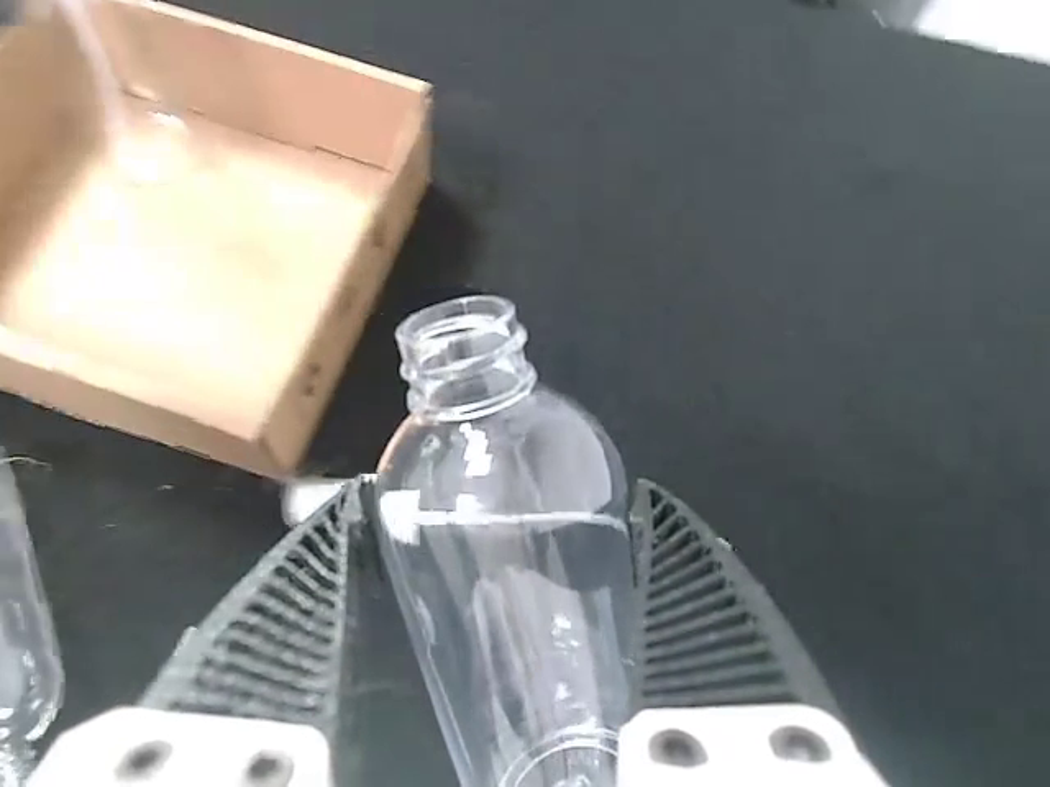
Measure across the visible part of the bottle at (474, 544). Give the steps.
Actual size ~ 3.9 cm
Edges: (383, 551), (627, 535)
Size in the image = sqrt((627 - 383)**2 + (551 - 535)**2) = 245 px
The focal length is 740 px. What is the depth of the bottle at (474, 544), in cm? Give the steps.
Depth = focal length * actual size / size in the image = 740 * 3.9 / 245 = 11.8 cm
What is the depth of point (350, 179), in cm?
31.4
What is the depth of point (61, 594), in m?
0.243
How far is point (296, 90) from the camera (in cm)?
29.9
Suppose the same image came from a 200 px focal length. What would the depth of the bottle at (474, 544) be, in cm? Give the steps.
Depth = focal length * actual size / size in the image = 200 * 3.9 / 245 = 3.2 cm
